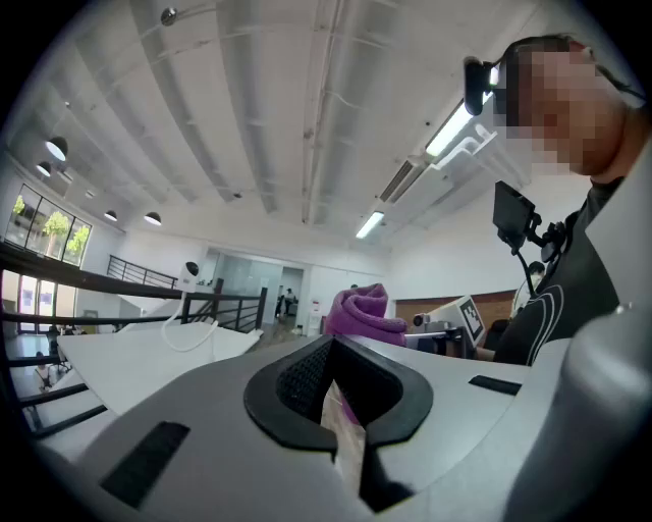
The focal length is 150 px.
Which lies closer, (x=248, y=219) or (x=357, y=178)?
(x=357, y=178)

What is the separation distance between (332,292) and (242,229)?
11.566 ft

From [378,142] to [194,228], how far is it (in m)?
6.01

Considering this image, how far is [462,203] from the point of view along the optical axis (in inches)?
99.44

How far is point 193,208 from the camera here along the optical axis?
4.33m

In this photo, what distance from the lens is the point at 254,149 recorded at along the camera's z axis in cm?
259.8

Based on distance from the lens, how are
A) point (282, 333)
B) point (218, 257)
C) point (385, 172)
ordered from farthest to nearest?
point (218, 257)
point (282, 333)
point (385, 172)

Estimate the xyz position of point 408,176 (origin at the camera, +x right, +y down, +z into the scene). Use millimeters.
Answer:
(1059, -1129, 1873)

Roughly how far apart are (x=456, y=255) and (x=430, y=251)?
0.77 metres

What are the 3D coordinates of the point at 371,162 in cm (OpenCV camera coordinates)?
(71.8, -173.1, 249.2)

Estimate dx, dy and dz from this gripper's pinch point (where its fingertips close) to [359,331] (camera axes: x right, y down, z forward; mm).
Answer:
(17, 14, 22)

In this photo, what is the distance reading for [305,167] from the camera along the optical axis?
2792mm

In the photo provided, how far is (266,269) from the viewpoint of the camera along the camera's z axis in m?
6.11

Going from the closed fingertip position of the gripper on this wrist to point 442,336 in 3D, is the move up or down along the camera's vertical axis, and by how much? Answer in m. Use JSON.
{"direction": "down", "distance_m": 0.050}

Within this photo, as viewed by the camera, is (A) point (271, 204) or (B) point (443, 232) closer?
(B) point (443, 232)

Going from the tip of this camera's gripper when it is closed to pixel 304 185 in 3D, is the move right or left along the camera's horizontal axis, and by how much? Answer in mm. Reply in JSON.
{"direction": "left", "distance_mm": 640}

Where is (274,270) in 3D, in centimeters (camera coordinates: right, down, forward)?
(-236.6, 52.3, 616.5)

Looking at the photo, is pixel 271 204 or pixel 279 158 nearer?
pixel 279 158

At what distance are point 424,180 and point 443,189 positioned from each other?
1.162 feet

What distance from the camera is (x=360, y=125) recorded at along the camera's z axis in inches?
73.83

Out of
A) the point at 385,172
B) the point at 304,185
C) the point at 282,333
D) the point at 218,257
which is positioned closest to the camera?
the point at 385,172

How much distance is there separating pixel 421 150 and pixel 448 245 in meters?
2.05

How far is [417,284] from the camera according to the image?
3.66 m

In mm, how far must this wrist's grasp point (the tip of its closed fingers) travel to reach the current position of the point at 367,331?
35

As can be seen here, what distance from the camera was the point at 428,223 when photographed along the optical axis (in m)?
3.47

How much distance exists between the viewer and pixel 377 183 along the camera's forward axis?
2.92m

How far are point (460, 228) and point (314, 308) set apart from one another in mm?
3993
